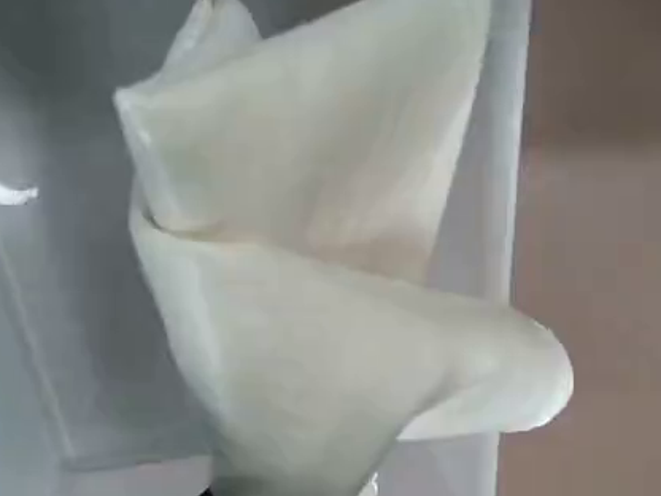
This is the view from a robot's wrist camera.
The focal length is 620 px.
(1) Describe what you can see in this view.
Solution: A plain, cream-colored piece of cloth is folded and bunched up in the middle of the view. Behind it is a greyish, plastic-looking container with a pale rim, and a brown surface shows along the right side.
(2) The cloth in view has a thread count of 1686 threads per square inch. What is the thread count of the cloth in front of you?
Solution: The cloth has a thread count of 1686 threads per square inch.
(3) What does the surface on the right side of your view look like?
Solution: It is a plain brown surface.
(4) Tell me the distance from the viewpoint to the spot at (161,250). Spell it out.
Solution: Eleven centimetres.
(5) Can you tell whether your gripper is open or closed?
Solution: No, too little of my gripper is visible to tell whether it is open or closed.
